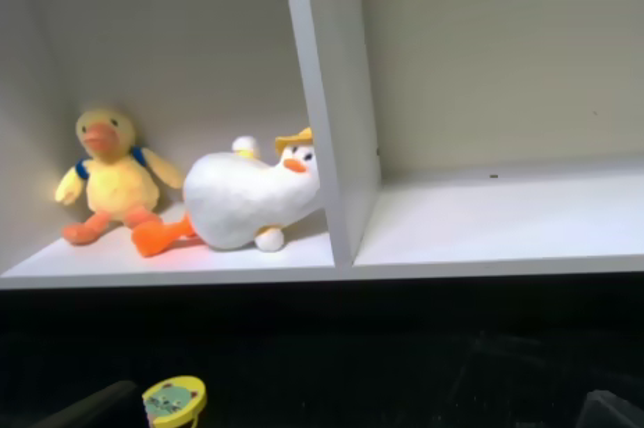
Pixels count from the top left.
How much more must the gripper move forward for its fingers to be level with the white goose at x=253, y=195? Tell me briefly.
Answer: Around 25.4 centimeters to go.
How much more must the gripper move forward for its fingers to be level with the yellow duck at x=107, y=175? Tell me briefly.
Answer: Around 32.5 centimeters to go.
How far does the yellow duck at x=107, y=175 sit to either side of the jaws? Tell me briefly.
Answer: Something like 24.1 centimeters to the left.
Looking at the image, does the white goose at x=253, y=195 sit to the right of the end effector? Write 1 for yes and 0 for no.
Answer: 0
